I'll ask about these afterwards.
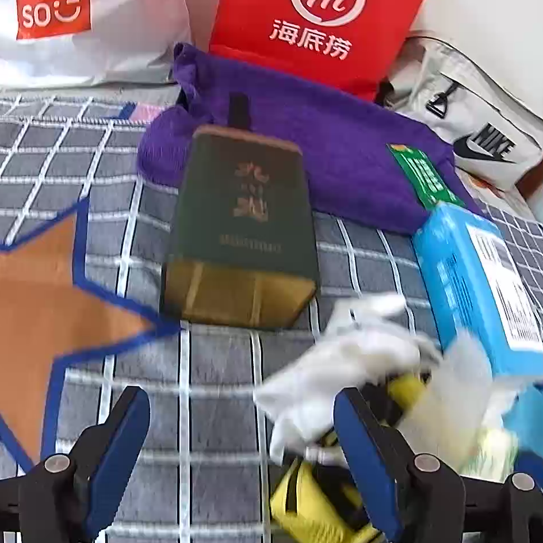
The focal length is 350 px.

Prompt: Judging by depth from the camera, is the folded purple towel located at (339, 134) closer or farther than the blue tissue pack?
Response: Farther.

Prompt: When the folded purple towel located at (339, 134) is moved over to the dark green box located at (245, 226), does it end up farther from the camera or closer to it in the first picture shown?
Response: Closer.

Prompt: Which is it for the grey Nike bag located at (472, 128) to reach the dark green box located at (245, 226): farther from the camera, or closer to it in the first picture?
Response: Closer.

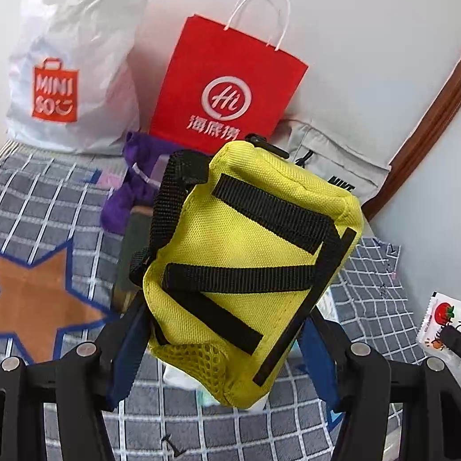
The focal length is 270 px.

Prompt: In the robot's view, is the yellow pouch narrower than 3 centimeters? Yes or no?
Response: No.

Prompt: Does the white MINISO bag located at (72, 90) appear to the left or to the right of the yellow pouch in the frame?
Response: Left.

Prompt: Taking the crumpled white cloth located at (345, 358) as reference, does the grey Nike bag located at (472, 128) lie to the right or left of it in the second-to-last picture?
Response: Right.

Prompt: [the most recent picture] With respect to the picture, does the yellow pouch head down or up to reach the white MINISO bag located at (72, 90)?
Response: Up.

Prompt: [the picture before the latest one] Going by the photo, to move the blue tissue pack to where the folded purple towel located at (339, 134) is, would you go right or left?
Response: Left.

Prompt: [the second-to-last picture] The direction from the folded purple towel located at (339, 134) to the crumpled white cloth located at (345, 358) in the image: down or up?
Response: Down.

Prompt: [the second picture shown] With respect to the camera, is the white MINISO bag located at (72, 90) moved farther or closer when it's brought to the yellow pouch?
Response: Closer.

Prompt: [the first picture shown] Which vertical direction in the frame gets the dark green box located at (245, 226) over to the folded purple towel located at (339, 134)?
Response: Up.

